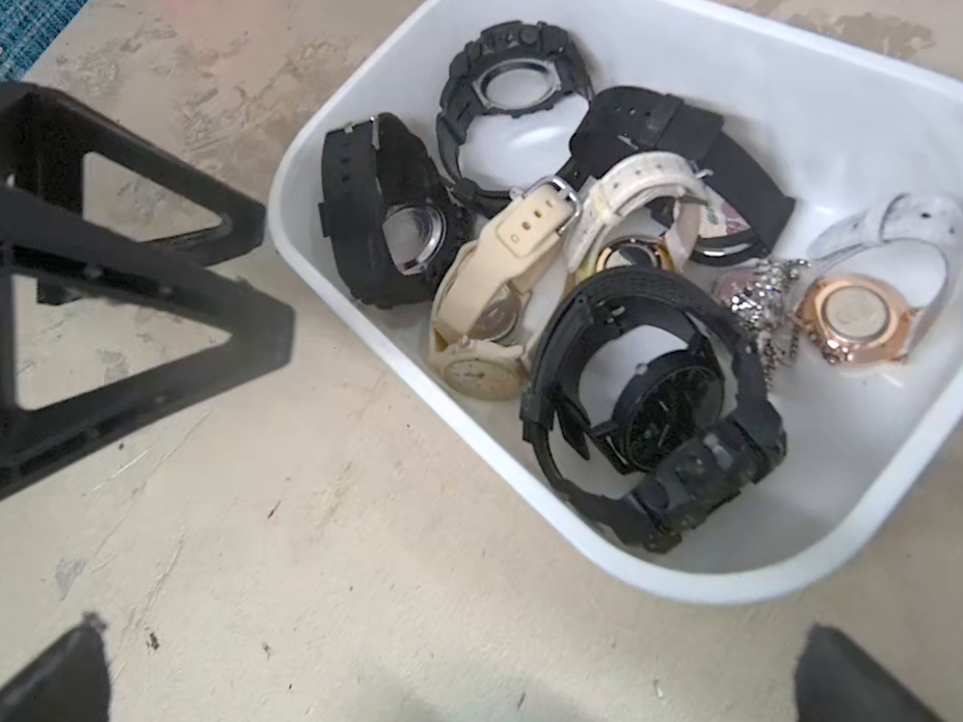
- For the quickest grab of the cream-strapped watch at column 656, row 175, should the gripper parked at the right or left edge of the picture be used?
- right
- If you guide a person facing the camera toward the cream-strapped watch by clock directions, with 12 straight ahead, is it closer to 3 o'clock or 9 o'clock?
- 9 o'clock
